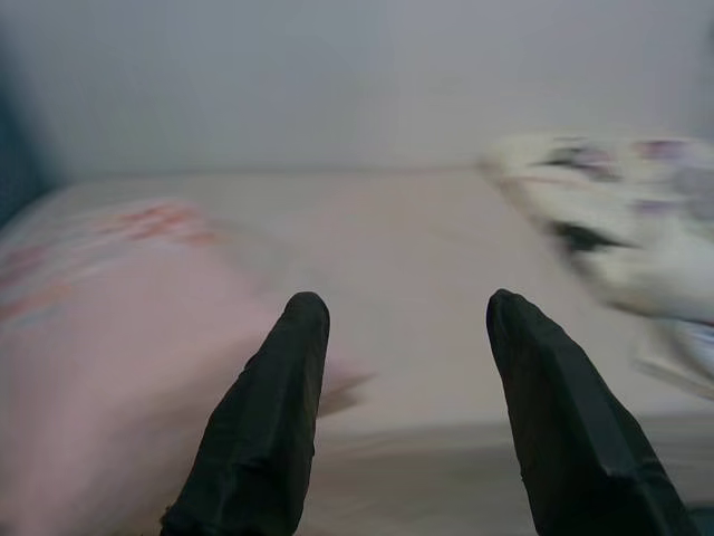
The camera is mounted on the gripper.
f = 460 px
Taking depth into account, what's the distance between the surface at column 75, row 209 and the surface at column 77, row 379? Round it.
Somewhere around 74cm.
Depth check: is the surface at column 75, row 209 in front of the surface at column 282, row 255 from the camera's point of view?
No
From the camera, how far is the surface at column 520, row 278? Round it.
That's 85cm.
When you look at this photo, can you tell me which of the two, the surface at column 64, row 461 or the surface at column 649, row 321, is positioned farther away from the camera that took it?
the surface at column 649, row 321
